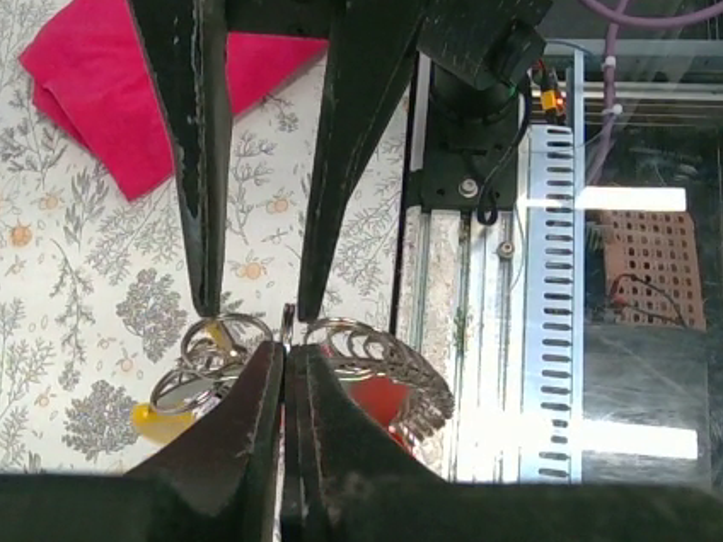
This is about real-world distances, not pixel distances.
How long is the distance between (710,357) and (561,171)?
0.166 meters

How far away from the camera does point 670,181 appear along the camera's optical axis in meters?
0.509

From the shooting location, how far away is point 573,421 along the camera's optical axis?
0.461 metres

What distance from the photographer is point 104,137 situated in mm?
530

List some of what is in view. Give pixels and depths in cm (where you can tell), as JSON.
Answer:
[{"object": "magenta cloth", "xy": [132, 75], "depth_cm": 54.6}, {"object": "thin silvery keyring", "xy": [289, 316]}, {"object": "coiled metal chain", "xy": [406, 362]}]

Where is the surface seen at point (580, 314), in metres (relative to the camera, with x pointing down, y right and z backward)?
(0.031, 0.153, -0.484)

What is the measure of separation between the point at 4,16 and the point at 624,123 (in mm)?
573

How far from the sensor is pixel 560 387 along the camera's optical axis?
46.9cm

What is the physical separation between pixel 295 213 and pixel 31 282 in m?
0.227

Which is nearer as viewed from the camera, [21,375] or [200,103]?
[200,103]

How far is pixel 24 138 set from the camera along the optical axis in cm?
56.8

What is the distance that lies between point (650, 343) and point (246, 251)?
0.981 feet

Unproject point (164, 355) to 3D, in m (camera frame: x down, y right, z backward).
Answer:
(0.065, -0.151, -0.497)

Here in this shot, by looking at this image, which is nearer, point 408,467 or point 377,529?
point 377,529

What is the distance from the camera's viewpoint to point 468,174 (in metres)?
0.512

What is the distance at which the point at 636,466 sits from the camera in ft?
1.476

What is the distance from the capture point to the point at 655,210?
0.503 meters

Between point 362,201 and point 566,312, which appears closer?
point 566,312
